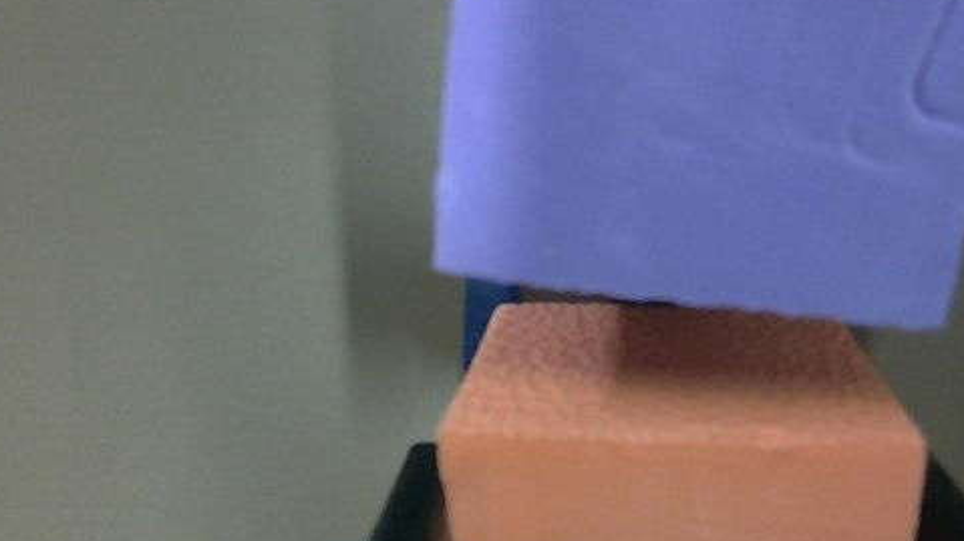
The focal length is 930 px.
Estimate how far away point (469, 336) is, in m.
0.190
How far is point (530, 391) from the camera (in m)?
0.124
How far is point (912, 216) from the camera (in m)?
0.095
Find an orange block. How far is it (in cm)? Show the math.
Location: (685, 489)
Endpoints: (451, 522), (916, 522)
Span in pixels = 916 − 451 = 465 px
Physical span ≈ 5.7 cm
Depth = focal length × physical span / span in pixels = 930 × 5.7 / 465 = 11.4 cm
